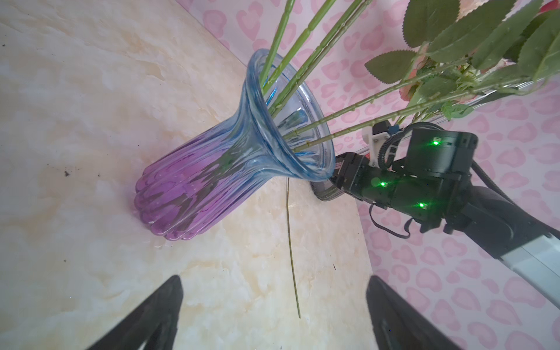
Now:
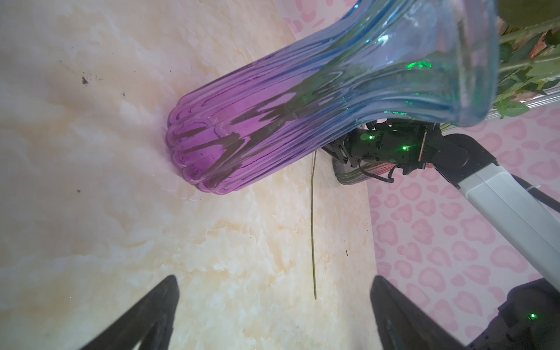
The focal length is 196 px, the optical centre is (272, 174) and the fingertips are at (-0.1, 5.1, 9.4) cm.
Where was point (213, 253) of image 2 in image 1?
[186, 290]
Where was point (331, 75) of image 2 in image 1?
[233, 154]
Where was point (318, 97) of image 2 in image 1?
[231, 167]
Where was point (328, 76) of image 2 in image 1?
[232, 155]
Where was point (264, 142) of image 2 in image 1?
[207, 197]
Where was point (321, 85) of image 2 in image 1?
[231, 159]
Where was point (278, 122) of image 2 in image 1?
[212, 184]
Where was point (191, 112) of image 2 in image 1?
[156, 178]
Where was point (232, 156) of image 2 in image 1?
[187, 210]
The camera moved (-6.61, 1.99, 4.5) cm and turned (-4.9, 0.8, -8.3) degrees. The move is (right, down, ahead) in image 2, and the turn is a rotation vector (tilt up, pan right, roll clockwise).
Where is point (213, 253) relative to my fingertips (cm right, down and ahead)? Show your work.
Same point in image 1: (186, 290)
Lens distortion: small
Corrected for the turn = (186, 290) rotated by (4.9, -0.8, 8.3) degrees = (172, 256)
Disparity in x = 172 - 213 = -41 px
Pixels from centre = 172 - 272 = -100 px
Depth = (focal length · move right - pixels from centre · move ahead) / disparity = (196 · (-6.61) - (-100) · 4.5) / (-41) = (-1295.56 - (-450)) / (-41) = -845.56 / (-41) = 20.6 cm
Right of the camera ≈ -6.2 cm
Down from the camera ≈ 7.7 cm
From the fingertips = (right, down, depth) - fingertips = (-6.2, 7.7, 20.6) - (-0.1, 5.1, 9.4) = (-6.1, 2.6, 11.2) cm
Is that point where the fingertips would close? no
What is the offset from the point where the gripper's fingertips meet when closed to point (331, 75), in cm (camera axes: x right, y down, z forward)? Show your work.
Same point in image 1: (233, 154)
Lens distortion: small
Corrected for the turn = (233, 154) rotated by (4.9, -0.8, 8.3) degrees = (234, 131)
Disparity in x = 234 - 331 = -97 px
Pixels from centre = 234 - 272 = -38 px
Depth = (focal length · move right - pixels from centre · move ahead) / disparity = (196 · (-6.61) - (-38) · 4.5) / (-97) = (-1295.56 - (-171)) / (-97) = -1124.56 / (-97) = 11.6 cm
Right of the camera ≈ 3.5 cm
Down from the camera ≈ -5.5 cm
From the fingertips = (right, down, depth) - fingertips = (3.5, -5.5, 11.6) - (-0.1, 5.1, 9.4) = (3.6, -10.6, 2.2) cm
Is that point where the fingertips would close? no
